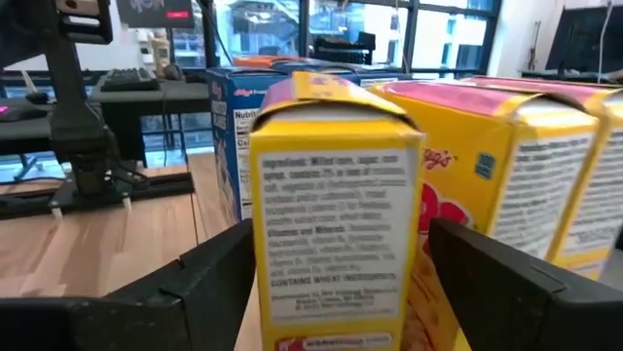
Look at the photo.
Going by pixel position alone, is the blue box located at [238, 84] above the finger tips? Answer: yes
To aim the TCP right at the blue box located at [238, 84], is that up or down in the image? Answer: up
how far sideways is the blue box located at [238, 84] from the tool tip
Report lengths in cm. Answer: left 5.8 cm
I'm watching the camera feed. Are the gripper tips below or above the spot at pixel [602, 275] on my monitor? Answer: above
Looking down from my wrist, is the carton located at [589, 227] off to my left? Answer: no
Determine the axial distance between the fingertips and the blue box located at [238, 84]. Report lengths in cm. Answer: approximately 10.3 cm
